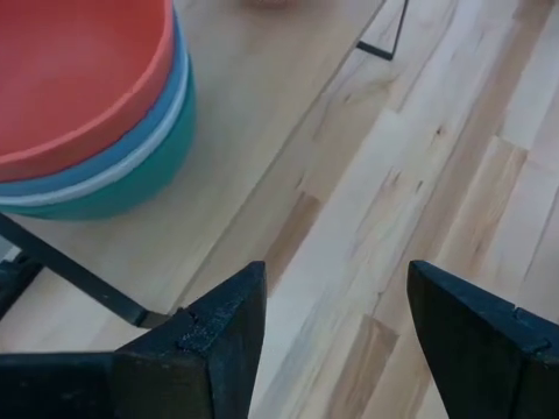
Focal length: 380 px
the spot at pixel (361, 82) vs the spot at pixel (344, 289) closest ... the spot at pixel (344, 289)
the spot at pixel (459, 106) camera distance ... 0.460 m
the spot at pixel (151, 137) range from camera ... 0.191 m
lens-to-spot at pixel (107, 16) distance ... 0.233 m
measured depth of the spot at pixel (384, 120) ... 0.459 m
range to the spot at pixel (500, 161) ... 0.427 m
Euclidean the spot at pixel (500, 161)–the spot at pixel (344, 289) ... 0.242 m
